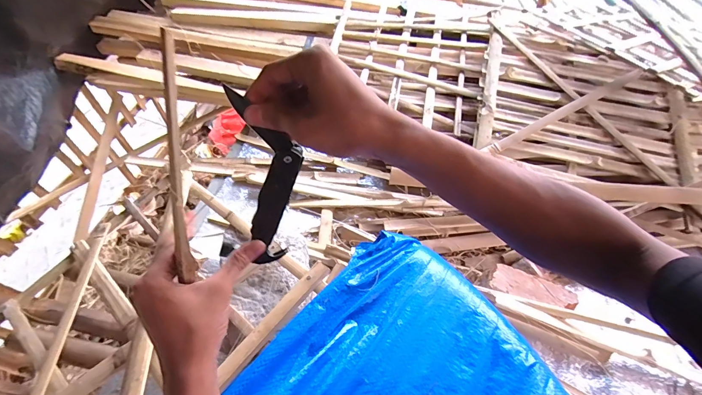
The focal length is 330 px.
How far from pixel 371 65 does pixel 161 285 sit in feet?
2.50

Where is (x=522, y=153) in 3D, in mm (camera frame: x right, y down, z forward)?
(397, -101, 756)

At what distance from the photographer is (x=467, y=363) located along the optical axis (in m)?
0.42

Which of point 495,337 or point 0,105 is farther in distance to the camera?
point 0,105

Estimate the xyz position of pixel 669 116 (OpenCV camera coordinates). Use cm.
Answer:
(76.4, -19.4, 77.9)

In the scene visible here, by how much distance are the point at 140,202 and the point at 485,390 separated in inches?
28.31

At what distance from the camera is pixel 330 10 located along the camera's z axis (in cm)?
100.6

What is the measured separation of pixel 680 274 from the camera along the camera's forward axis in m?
0.24

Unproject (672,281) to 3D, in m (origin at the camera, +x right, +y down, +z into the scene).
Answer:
(0.239, 0.062, 0.243)

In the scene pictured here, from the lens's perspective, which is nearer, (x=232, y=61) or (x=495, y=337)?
(x=495, y=337)

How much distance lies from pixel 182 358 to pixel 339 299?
8.59 inches

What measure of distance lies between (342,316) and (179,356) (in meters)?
0.22

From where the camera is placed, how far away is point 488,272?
2.221 feet

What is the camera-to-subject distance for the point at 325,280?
1.719ft

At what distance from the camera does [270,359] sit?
392 mm

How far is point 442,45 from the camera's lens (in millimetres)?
946

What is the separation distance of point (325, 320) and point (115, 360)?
33.2 cm

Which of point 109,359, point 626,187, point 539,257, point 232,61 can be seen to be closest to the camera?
point 539,257

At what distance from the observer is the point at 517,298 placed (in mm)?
590

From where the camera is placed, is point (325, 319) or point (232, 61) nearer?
point (325, 319)

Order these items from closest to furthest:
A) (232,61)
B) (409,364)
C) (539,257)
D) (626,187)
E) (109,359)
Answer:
(539,257) < (409,364) < (109,359) < (626,187) < (232,61)

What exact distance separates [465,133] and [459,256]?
0.977 ft

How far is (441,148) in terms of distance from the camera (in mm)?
261
